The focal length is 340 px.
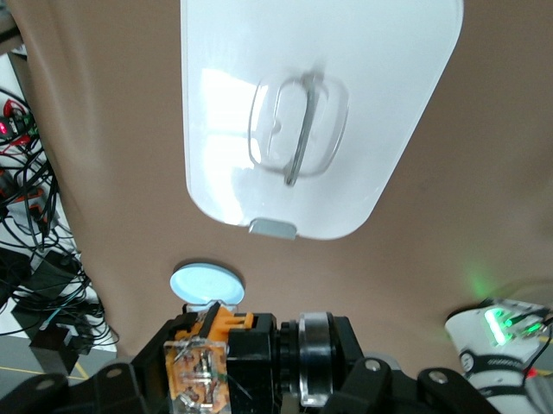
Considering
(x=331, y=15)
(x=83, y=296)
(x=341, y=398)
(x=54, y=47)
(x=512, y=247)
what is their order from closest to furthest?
(x=341, y=398) < (x=331, y=15) < (x=54, y=47) < (x=512, y=247) < (x=83, y=296)

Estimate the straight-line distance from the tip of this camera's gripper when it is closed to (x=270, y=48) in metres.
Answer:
0.239

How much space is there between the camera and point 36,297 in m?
0.935

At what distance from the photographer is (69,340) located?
104.8 centimetres

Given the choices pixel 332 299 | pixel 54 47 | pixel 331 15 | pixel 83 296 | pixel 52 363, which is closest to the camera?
pixel 331 15

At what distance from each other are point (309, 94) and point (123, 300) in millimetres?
871

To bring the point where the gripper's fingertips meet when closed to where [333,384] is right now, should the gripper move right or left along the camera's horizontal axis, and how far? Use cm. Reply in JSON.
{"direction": "right", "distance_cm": 3.2}

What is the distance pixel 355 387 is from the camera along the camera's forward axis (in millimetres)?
97

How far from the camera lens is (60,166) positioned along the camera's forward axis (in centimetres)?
61.6

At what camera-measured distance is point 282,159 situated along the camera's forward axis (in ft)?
1.224

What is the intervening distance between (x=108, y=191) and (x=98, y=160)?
7.5 centimetres

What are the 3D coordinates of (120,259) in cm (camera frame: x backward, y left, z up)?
(-80.9, 38.4, -12.4)

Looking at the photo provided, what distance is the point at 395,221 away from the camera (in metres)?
0.643

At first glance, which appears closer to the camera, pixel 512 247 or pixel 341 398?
pixel 341 398

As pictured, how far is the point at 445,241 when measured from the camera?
2.202ft

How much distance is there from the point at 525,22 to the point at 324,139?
0.296m

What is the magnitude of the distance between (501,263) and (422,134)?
1.277 feet

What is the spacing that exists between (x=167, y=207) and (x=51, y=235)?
0.347m

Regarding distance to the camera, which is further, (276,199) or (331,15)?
(276,199)

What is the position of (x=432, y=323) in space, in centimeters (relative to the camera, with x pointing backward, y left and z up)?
(-89.3, -41.4, -31.1)

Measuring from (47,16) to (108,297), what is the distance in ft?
2.420

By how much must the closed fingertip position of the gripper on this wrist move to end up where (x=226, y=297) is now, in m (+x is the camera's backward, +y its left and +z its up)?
(-0.717, 0.125, -0.177)

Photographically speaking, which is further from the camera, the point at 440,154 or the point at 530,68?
the point at 440,154

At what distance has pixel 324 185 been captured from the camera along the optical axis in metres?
0.395

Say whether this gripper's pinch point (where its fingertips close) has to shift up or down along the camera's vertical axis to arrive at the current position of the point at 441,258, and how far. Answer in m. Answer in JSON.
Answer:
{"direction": "down", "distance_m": 0.047}

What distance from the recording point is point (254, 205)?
0.428 metres

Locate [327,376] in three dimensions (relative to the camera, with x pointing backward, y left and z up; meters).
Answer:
(-0.124, -0.018, -0.063)
